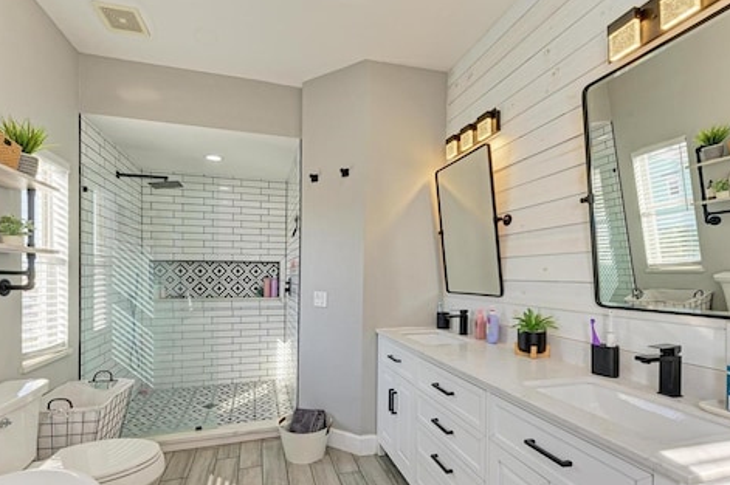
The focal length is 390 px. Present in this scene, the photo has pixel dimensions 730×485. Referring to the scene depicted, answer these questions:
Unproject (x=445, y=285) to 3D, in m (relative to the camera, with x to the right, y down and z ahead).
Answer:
(0.59, 0.33, 2.93)

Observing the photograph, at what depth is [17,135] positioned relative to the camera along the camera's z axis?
1752mm

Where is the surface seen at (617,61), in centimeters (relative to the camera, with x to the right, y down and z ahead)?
(101, -72, 168)

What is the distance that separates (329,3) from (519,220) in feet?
5.36

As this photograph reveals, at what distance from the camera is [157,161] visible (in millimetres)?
3907

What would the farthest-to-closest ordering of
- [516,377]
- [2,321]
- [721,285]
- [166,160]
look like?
[166,160] → [2,321] → [516,377] → [721,285]

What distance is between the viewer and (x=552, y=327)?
6.39 ft

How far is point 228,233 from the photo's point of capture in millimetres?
4476

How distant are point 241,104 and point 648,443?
10.4 ft

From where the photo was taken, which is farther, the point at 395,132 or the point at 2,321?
the point at 395,132

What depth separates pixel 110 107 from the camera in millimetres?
2849

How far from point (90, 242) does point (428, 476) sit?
287 cm

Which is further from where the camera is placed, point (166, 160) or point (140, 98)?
point (166, 160)

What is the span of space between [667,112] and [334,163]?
2027 mm

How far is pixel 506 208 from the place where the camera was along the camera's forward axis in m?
2.36

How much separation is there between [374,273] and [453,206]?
0.72 meters

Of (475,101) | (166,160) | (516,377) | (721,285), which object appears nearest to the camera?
(721,285)

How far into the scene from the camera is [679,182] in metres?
1.42

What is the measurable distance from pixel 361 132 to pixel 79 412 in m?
2.41

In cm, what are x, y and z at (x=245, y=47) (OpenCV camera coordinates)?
(-81, -131, 274)

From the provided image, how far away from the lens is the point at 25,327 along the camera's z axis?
6.86 feet

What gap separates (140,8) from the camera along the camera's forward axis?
2.35m
